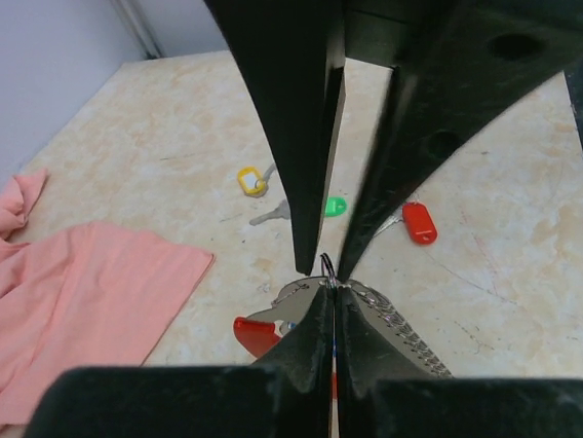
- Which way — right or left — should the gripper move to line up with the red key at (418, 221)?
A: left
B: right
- B
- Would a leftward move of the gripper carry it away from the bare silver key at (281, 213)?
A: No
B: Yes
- A
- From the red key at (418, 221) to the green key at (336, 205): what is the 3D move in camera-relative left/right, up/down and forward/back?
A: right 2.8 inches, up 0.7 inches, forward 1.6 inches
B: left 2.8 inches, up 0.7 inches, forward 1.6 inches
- B
